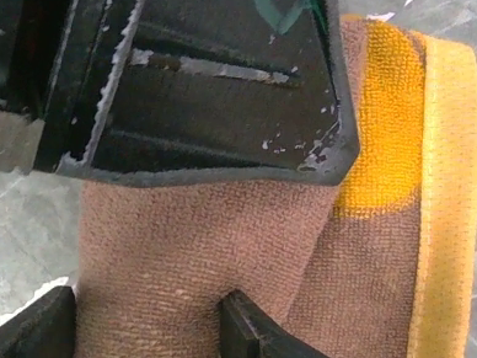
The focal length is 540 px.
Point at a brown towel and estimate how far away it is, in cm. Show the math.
Pixel: (347, 256)
Edge pixels: (80, 230), (473, 257)
Span in the image = √((473 − 80)² + (257 − 230)²) = 394 px
Actual span ≈ 11.7 cm
Distance from the camera = focal length × actual span / span in the image = 540 × 11.7 / 394 = 16.0 cm
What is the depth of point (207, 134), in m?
0.107
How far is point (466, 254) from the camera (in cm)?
16.0
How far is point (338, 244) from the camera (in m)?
0.163
